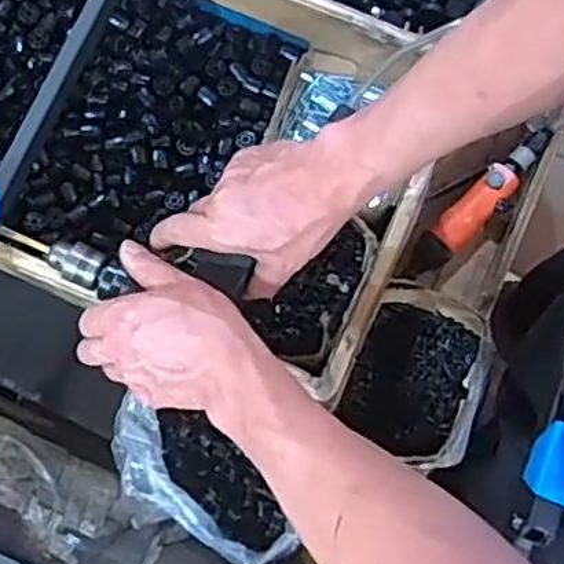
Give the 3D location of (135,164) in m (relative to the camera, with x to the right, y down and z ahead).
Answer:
(-0.158, -0.128, 0.831)

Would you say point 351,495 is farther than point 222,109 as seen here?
No

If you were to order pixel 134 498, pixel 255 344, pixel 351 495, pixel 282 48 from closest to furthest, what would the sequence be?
pixel 351 495
pixel 255 344
pixel 134 498
pixel 282 48

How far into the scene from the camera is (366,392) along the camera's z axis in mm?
820

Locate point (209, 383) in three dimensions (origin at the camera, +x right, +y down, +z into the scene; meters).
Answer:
(-0.050, 0.068, 0.551)

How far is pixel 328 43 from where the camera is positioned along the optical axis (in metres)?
0.780

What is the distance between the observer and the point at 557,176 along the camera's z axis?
1549 millimetres

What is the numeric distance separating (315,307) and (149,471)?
0.236m

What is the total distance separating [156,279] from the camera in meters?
0.601

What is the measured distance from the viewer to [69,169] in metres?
0.809

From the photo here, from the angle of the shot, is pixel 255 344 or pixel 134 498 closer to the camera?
pixel 255 344

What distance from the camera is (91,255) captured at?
0.634 metres

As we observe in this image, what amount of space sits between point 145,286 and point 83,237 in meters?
0.239

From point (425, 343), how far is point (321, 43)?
33.2 cm

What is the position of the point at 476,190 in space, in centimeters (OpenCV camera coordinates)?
(21.7, -10.4, 86.6)

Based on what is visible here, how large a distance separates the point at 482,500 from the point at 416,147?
37.6cm

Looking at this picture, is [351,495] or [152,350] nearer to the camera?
[351,495]

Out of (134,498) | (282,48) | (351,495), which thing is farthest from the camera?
(282,48)

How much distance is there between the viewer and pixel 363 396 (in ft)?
2.686

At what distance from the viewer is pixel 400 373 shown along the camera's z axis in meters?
0.827

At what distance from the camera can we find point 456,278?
0.905 metres

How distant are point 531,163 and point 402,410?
31.8cm

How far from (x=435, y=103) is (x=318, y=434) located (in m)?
0.227
